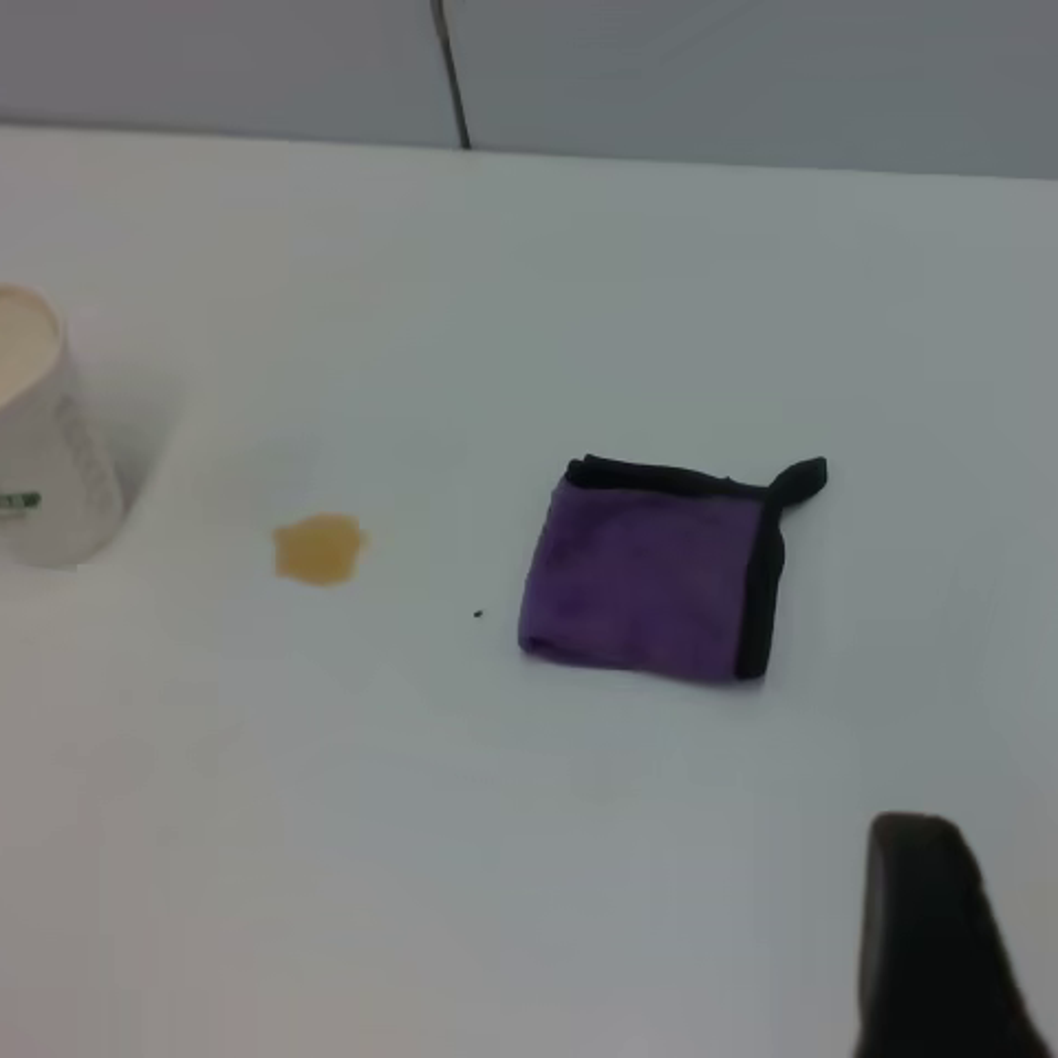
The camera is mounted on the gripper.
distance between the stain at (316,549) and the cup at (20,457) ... 13.3 cm.
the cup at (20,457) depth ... 57.0 cm.
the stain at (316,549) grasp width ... 4.0 cm.
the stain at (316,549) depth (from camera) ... 63.7 cm.
